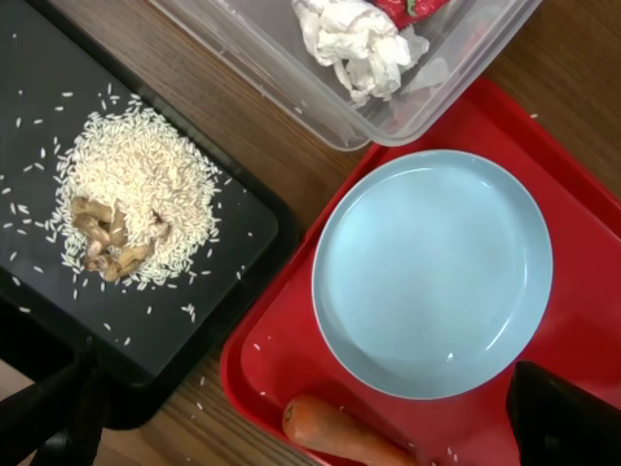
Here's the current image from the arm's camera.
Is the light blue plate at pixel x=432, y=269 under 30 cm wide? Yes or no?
yes
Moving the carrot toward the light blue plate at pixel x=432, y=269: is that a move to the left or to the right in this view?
right
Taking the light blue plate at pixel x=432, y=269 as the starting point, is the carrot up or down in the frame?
down
